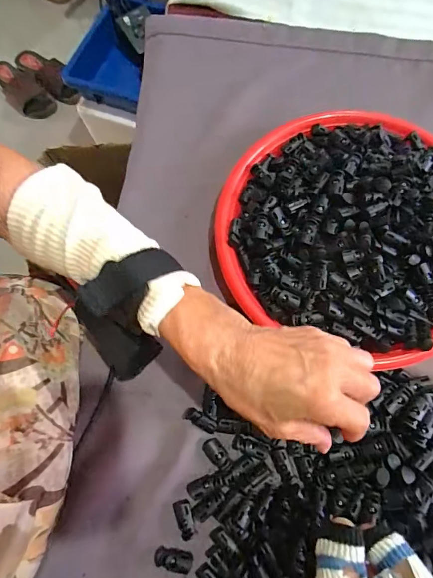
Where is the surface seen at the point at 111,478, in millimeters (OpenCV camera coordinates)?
(-82, 154, 337)

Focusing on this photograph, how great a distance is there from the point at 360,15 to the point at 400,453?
0.494 metres

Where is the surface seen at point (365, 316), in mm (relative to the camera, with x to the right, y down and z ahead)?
(129, 24, 323)

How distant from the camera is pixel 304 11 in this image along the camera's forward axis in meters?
0.474

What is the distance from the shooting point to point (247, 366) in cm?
24.7

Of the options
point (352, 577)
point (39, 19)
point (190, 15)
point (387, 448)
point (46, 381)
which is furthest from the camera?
point (39, 19)

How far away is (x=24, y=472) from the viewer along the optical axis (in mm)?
298

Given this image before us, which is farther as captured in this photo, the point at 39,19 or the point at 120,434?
the point at 39,19

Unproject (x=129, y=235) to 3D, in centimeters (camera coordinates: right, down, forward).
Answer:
(-5.9, -3.8, 29.3)

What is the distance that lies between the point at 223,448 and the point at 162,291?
156 millimetres

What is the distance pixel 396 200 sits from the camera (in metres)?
0.341

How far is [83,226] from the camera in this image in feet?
0.944

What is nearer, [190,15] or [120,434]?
[120,434]

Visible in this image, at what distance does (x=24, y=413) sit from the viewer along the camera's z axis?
30.9cm

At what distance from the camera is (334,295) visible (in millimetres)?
337

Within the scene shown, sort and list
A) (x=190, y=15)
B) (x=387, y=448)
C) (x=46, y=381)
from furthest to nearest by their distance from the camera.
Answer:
(x=190, y=15) → (x=46, y=381) → (x=387, y=448)

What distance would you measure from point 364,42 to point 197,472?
19.43 inches

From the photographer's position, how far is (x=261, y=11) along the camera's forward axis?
18.81 inches

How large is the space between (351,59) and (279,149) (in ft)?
0.555

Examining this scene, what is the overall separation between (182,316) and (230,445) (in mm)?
142

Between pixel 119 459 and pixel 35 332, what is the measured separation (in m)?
0.126

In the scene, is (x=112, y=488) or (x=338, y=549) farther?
(x=112, y=488)

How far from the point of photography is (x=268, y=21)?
1.558ft
